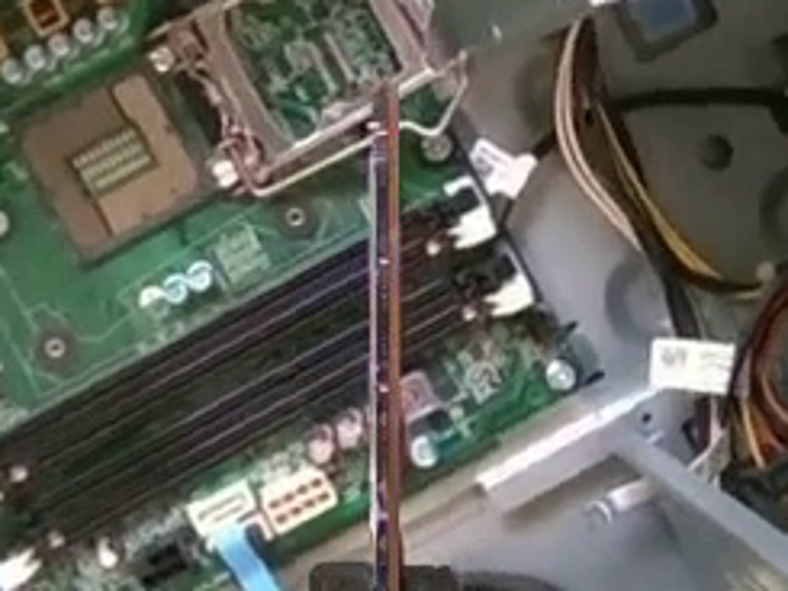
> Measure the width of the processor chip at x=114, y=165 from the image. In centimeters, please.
4.0 cm
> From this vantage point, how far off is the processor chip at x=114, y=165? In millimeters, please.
348 mm
